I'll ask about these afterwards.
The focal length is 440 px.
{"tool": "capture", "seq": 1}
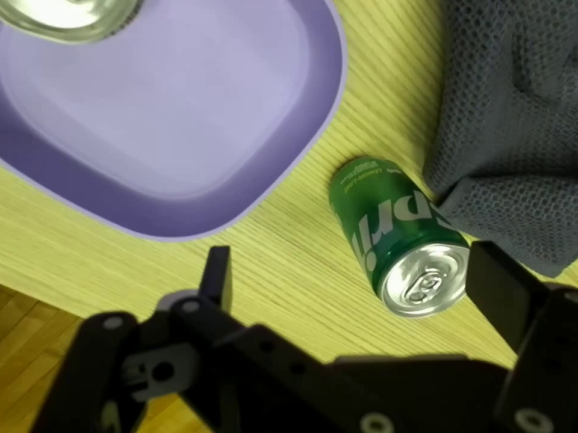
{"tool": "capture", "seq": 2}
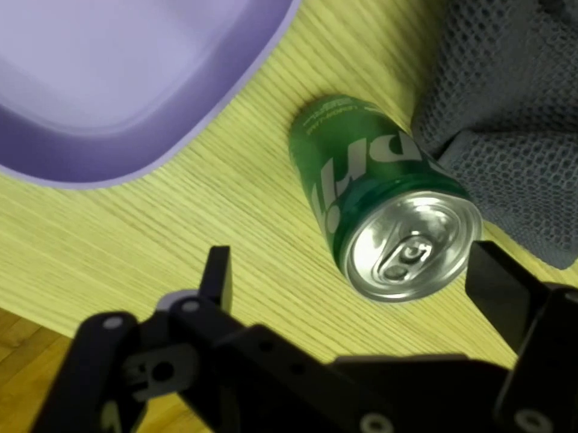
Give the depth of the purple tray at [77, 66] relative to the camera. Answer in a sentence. The purple tray at [77, 66] appears at a camera distance of 20.7 centimeters.
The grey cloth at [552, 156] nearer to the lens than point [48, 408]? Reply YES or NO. NO
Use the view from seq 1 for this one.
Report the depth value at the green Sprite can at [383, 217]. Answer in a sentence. Relative to the camera, the green Sprite can at [383, 217] sits at a depth of 26.7 centimeters.
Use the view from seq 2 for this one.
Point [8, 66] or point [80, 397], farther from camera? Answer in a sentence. Of the two, point [8, 66] and point [80, 397], the farther is point [8, 66].
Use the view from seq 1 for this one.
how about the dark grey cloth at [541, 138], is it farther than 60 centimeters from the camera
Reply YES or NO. NO
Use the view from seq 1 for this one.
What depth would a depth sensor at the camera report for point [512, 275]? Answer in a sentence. Point [512, 275] lies at roughly 13.7 centimeters from the camera.
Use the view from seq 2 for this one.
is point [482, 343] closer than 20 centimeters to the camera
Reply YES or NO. NO
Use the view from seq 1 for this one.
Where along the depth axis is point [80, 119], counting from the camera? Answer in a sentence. From where the picture was taken, point [80, 119] is about 26.3 centimeters away.
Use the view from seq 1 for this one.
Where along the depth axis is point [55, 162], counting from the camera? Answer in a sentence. In camera coordinates, point [55, 162] has a depth of 26.3 centimeters.
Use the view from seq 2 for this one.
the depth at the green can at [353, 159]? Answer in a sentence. In camera coordinates, the green can at [353, 159] has a depth of 18.8 centimeters.
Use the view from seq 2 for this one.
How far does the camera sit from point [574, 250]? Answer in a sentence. The range from the camera to point [574, 250] is 28.9 centimeters.
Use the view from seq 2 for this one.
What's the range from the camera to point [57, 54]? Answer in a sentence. Point [57, 54] sits 20.3 centimeters from the camera.
